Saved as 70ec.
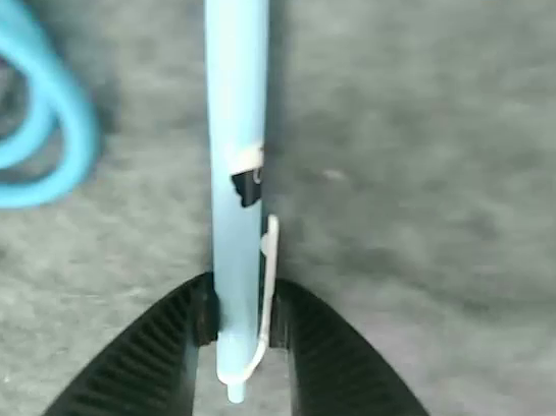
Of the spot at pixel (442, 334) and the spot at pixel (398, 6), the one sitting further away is the spot at pixel (442, 334).
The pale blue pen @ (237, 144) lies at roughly 10.1 cm from the camera.
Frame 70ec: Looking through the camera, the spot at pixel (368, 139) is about 10.3 cm away.
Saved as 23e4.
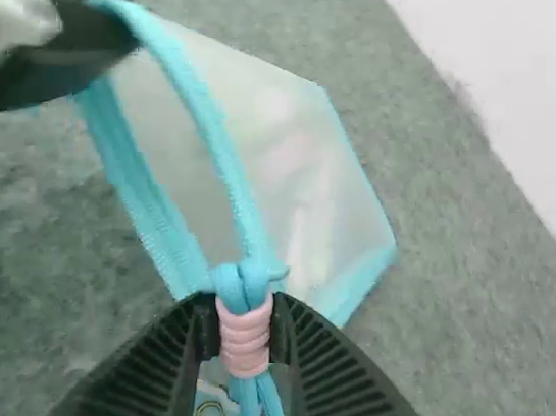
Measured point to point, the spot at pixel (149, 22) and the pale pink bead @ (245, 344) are 9.1 cm apart.
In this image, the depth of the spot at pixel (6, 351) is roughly 19.6 cm.
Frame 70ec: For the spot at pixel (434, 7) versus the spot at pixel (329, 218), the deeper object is the spot at pixel (329, 218).
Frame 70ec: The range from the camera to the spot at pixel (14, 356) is 13.3 cm.
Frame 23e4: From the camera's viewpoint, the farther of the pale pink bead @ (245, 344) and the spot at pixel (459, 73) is the spot at pixel (459, 73).
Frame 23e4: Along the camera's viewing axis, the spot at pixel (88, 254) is 22.6 cm out.
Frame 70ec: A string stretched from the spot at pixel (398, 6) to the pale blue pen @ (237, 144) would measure 4.2 cm.
